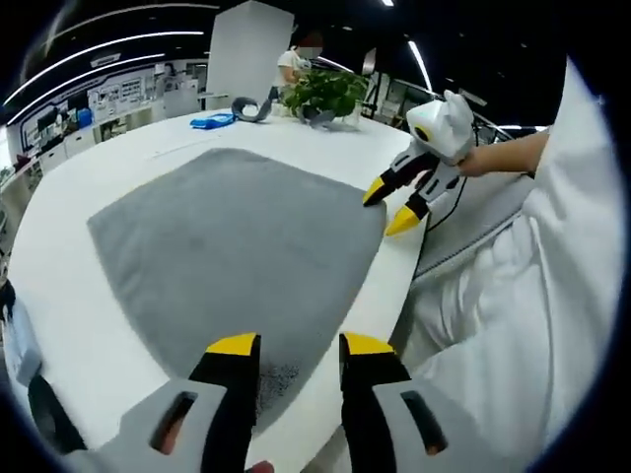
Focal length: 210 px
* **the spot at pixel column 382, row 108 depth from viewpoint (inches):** 217.0
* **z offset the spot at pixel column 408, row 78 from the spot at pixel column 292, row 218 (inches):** 163.4
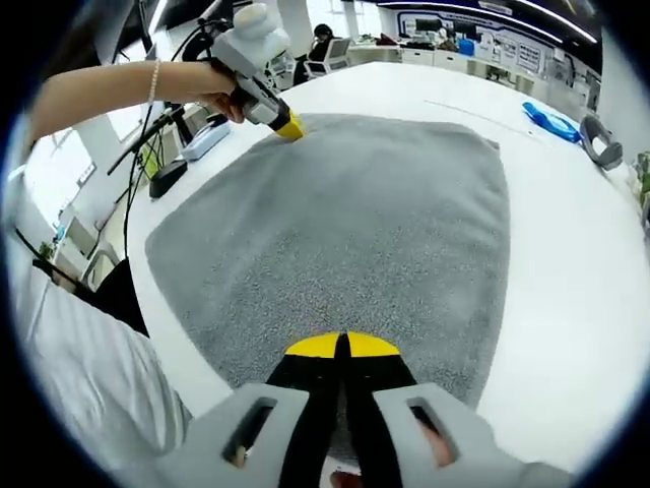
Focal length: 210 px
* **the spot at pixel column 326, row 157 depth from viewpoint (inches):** 9.9
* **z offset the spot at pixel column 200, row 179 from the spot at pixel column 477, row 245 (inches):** 5.8
